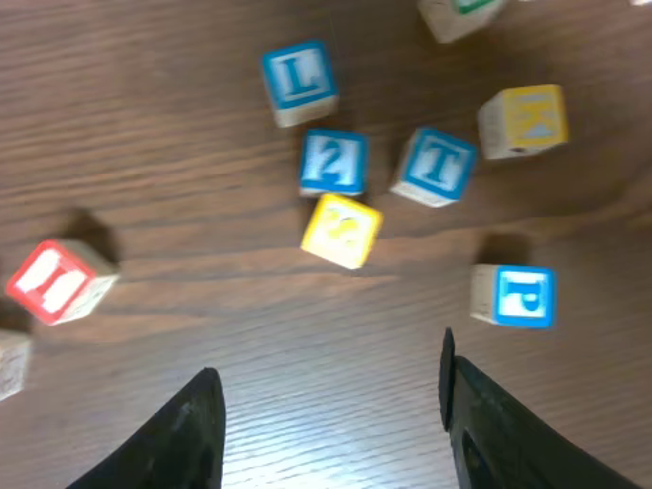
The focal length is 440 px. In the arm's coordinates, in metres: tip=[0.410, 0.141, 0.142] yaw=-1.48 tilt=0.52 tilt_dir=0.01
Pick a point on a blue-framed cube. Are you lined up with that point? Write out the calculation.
Blue-framed cube: pixel (439, 162)
Where the gripper would land: (313, 330)
Error right in the picture ≈ 0.062 m
Error up in the picture ≈ 0.087 m
Picture right, in the arm's axes = (cos(yaw), sin(yaw)) = (cos(-1.48), sin(-1.48)) = (0.091, -0.996)
Picture up, in the arm's axes = (-sin(yaw), cos(yaw)) = (0.996, 0.091)
Move = error right · picture right + error up · picture up = 0.062 · (0.091, -0.996) + 0.087 · (0.996, 0.091) = (0.092, -0.054) m
New position = tip + move = (0.410, 0.141) + (0.092, -0.054) = (0.502, 0.087) m
Distance to move = √(0.092² + (-0.054)²) = 0.107 m
Lined up (within 0.02 m)? 0.107 ≥ 0.02, so no
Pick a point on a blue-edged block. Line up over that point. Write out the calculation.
Blue-edged block: pixel (333, 174)
Where the gripper would land: (313, 330)
Error right in the picture ≈ 0.009 m
Error up in the picture ≈ 0.079 m
Picture right, in the arm's axes = (cos(yaw), sin(yaw)) = (cos(-1.48), sin(-1.48)) = (0.091, -0.996)
Picture up, in the arm's axes = (-sin(yaw), cos(yaw)) = (0.996, 0.091)
Move = error right · picture right + error up · picture up = 0.009 · (0.091, -0.996) + 0.079 · (0.996, 0.091) = (0.080, -0.002) m
New position = tip + move = (0.410, 0.141) + (0.080, -0.002) = (0.490, 0.139) m
Distance to move = √(0.080² + (-0.002)²) = 0.080 m
Lined up before moving (within 0.02 m)? 0.080 ≥ 0.02, so no
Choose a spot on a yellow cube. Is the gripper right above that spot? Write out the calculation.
Yellow cube: pixel (345, 222)
Where the gripper would land: (313, 330)
Error right in the picture ≈ 0.015 m
Error up in the picture ≈ 0.056 m
Picture right, in the arm's axes = (cos(yaw), sin(yaw)) = (cos(-1.48), sin(-1.48)) = (0.091, -0.996)
Picture up, in the arm's axes = (-sin(yaw), cos(yaw)) = (0.996, 0.091)
Move = error right · picture right + error up · picture up = 0.015 · (0.091, -0.996) + 0.056 · (0.996, 0.091) = (0.057, -0.010) m
New position = tip + move = (0.410, 0.141) + (0.057, -0.010) = (0.467, 0.131) m
Distance to move = √(0.057² + (-0.010)²) = 0.058 m
Lined up (within 0.02 m)? 0.058 ≥ 0.02, so no
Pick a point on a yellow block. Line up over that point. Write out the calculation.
Yellow block: pixel (535, 117)
Where the gripper would land: (313, 330)
Error right in the picture ≈ 0.113 m
Error up in the picture ≈ 0.111 m
Picture right, in the arm's axes = (cos(yaw), sin(yaw)) = (cos(-1.48), sin(-1.48)) = (0.091, -0.996)
Picture up, in the arm's axes = (-sin(yaw), cos(yaw)) = (0.996, 0.091)
Move = error right · picture right + error up · picture up = 0.113 · (0.091, -0.996) + 0.111 · (0.996, 0.091) = (0.121, -0.102) m
New position = tip + move = (0.410, 0.141) + (0.121, -0.102) = (0.531, 0.039) m
Distance to move = √(0.121² + (-0.102)²) = 0.158 m
Lined up before moving (within 0.02 m)? 0.158 ≥ 0.02, so no
